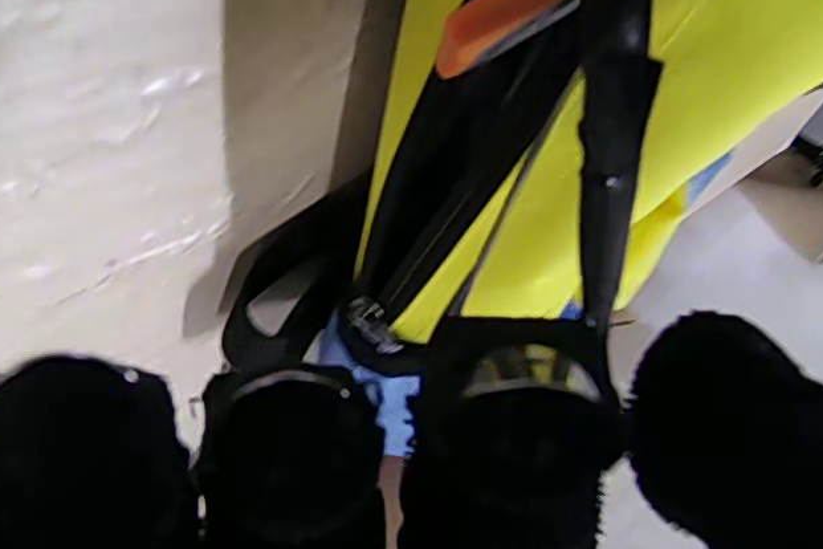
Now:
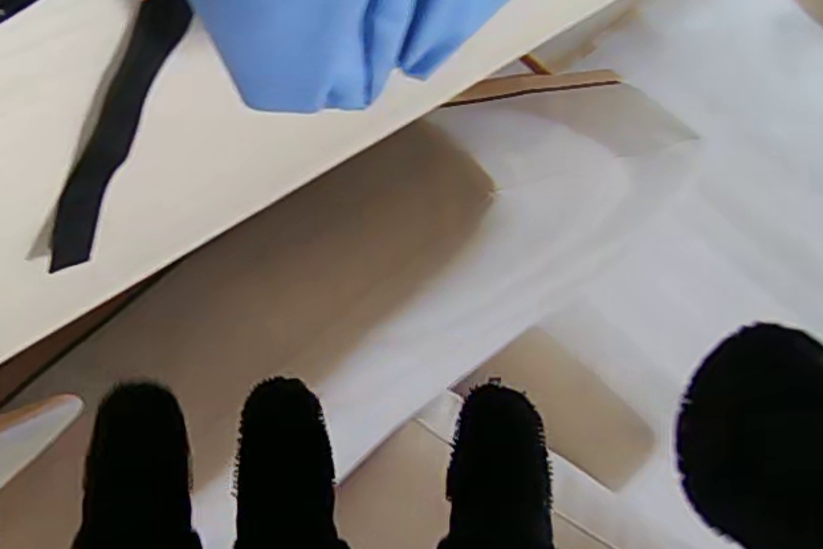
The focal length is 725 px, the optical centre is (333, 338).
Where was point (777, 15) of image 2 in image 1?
[769, 255]
